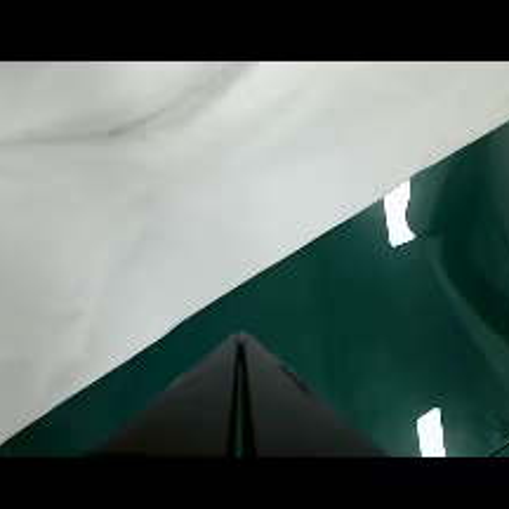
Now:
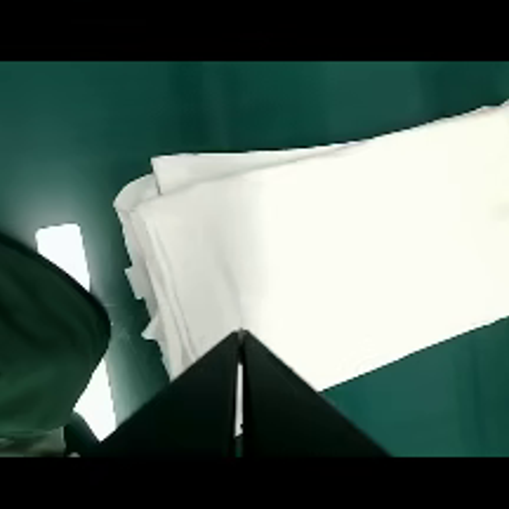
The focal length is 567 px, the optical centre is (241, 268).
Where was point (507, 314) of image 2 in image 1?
[331, 226]
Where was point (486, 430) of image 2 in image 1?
[310, 367]
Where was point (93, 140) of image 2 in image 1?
out of view
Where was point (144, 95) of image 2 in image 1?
out of view
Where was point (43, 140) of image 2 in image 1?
out of view
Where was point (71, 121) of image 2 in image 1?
out of view
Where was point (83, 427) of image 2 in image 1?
out of view
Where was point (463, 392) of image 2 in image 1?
[282, 328]
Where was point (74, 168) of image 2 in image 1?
out of view
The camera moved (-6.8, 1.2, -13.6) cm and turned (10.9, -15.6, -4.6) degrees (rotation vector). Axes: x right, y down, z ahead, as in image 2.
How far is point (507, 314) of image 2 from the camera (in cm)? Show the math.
Match in image 1: (331, 226)
Lens distortion: small
Without the rotation = (331, 226) rotated by (-10.9, 15.6, 4.6) degrees = (501, 351)
Parallax in y = 351 − 314 = 37 px
Pixels from centre = 351 − 268 = 83 px
Depth = (focal length × move down − pixels from centre × move ahead) ÷ parallax = (567 × 1.2 − 83 × (-13.6)) ÷ 37 = (680.4 − (-1128.8)) ÷ 37 = 1809.2 ÷ 37 = 48.9 cm
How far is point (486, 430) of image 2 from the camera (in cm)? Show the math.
Match in image 1: (310, 367)
Lens distortion: small
Without the rotation = (310, 367) rotated by (-10.9, 15.6, 4.6) degrees = (471, 509)
Parallax in y = 509 − 430 = 79 px
Pixels from centre = 509 − 268 = 241 px
Depth = (focal length × move down − pixels from centre × move ahead) ÷ parallax = (567 × 1.2 − 241 × (-13.6)) ÷ 79 = (680.4 − (-3277.6)) ÷ 79 = 3958 ÷ 79 = 50.1 cm
